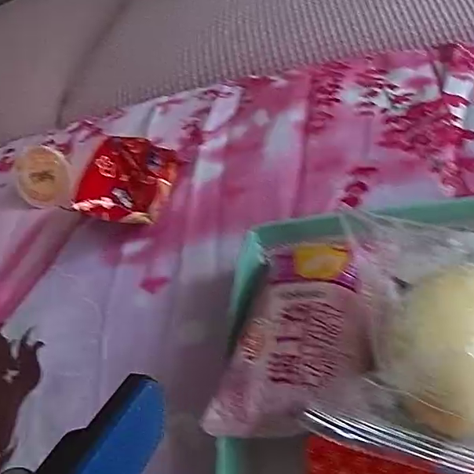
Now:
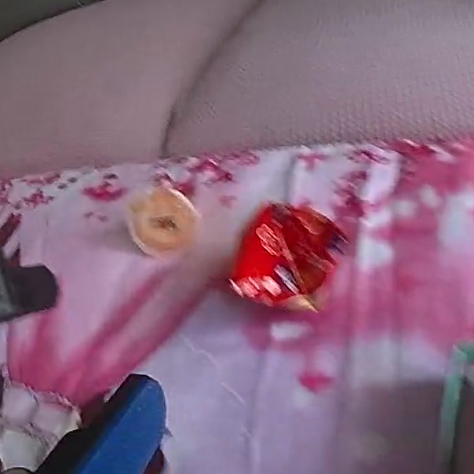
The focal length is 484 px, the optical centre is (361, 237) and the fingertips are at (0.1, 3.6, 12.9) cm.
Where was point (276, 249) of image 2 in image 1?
[111, 173]
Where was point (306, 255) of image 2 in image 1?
[137, 175]
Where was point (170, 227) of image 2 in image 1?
[48, 179]
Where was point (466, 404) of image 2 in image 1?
[258, 280]
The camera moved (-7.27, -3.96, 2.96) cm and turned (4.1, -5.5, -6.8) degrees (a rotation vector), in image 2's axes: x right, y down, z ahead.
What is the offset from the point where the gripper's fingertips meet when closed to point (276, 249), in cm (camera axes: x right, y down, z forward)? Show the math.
Match in image 1: (111, 173)
Lens distortion: too large to triangulate
Estimated depth ≈ 23.5 cm
Right of the camera = (x - centre x) * depth / focal length = (276 - 361) * 23.5 / 484 = -4.1 cm
Down from the camera = (y - centre y) * depth / focal length = (249 - 237) * 23.5 / 484 = 0.6 cm
From the fingertips = (right, down, depth) - fingertips = (-4.1, 0.6, 23.5) - (0.1, 3.6, 12.9) = (-4.2, -3.0, 10.6) cm
Between the fingers? no
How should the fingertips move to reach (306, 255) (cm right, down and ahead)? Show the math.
Match in image 1: (137, 175)
Lens distortion: too large to triangulate
Estimated depth ≈ 23.6 cm
Right of the camera = (x - centre x) * depth / focal length = (306 - 361) * 23.6 / 484 = -2.7 cm
Down from the camera = (y - centre y) * depth / focal length = (255 - 237) * 23.6 / 484 = 0.9 cm
From the fingertips = (right, down, depth) - fingertips = (-2.7, 0.9, 23.6) - (0.1, 3.6, 12.9) = (-2.8, -2.7, 10.7) cm
Between the fingers? no
